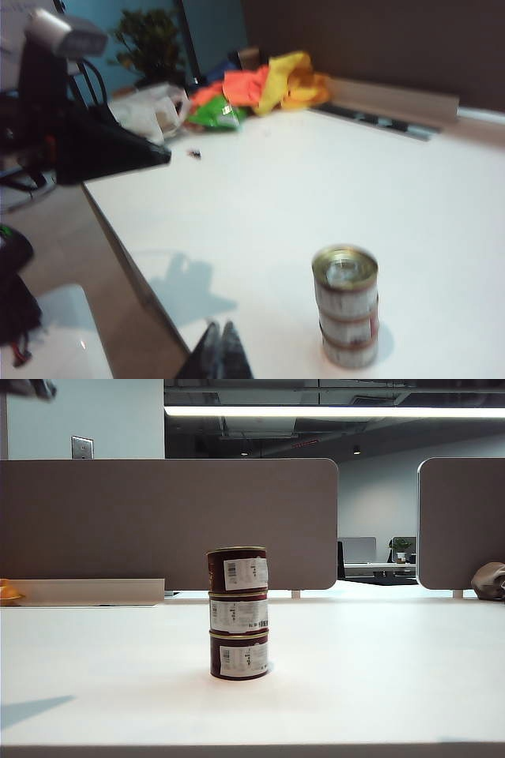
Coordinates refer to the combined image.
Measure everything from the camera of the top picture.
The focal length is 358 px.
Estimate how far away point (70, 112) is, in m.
0.281
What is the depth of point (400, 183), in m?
0.586
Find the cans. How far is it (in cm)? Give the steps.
Location: (345, 306)
Opposite edges: (317, 306), (377, 306)
Size in pixels = 377 − 317 = 60 px
Physical size ≈ 5.0 cm
Depth = focal length × physical size ÷ size in pixels = 358 × 5.0 ÷ 60 = 29.8 cm
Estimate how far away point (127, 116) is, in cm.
83.5
